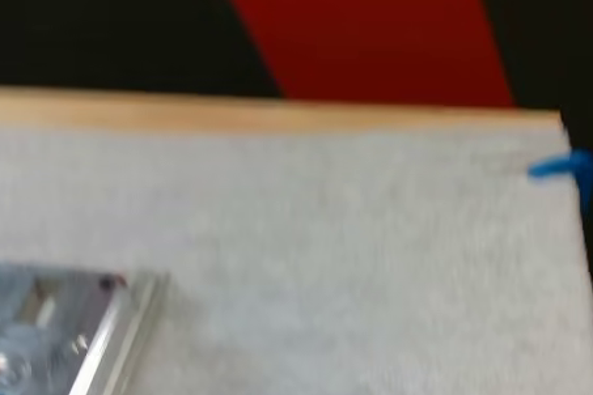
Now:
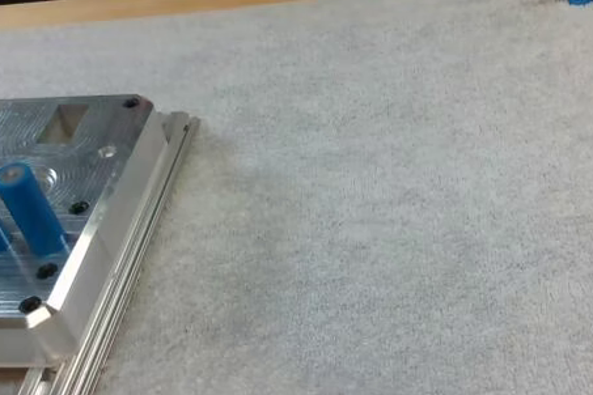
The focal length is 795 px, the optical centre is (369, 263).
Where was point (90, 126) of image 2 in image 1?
[66, 307]
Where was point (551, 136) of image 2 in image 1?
[497, 338]
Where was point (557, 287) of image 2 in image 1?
out of view
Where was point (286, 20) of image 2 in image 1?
[261, 158]
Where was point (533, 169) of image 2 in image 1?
[476, 375]
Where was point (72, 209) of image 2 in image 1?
out of view
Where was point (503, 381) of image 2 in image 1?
out of view
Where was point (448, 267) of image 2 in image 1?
out of view
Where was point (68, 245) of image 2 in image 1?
out of view
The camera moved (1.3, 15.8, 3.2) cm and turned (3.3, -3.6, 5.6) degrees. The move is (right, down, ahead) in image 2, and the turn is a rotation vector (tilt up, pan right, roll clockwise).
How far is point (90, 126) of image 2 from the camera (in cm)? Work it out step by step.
In image 1: (66, 307)
Lens distortion: small
With the camera's turn undone = (66, 307) rotated by (-3.3, 3.6, -5.6) degrees = (128, 378)
Parallax in y = 378 - 126 = 252 px
Pixels from centre = 378 - 263 = 115 px
Depth = (focal length * move down - pixels from centre * move ahead) / parallax = (795 * 15.8 - 115 * 3.2) / 252 = (12561 - 368) / 252 = 12193 / 252 = 48.4 cm
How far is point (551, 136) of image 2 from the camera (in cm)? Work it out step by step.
In image 1: (497, 338)
Lens distortion: small
With the camera's turn undone = (497, 338) rotated by (-3.3, 3.6, -5.6) degrees = (559, 370)
Parallax in y = 370 - 136 = 234 px
Pixels from centre = 370 - 263 = 107 px
Depth = (focal length * move down - pixels from centre * move ahead) / parallax = (795 * 15.8 - 107 * 3.2) / 234 = (12561 - 342.4) / 234 = 12218.6 / 234 = 52.2 cm
